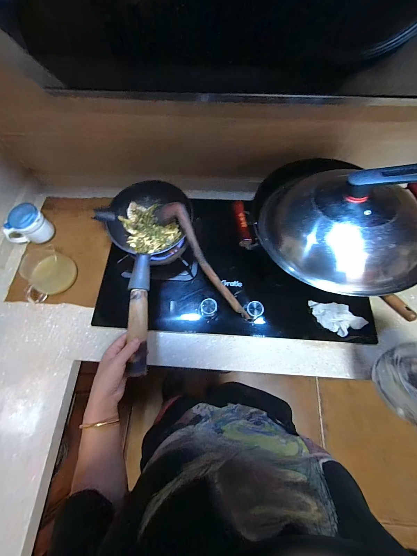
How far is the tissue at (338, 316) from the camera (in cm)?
62.5
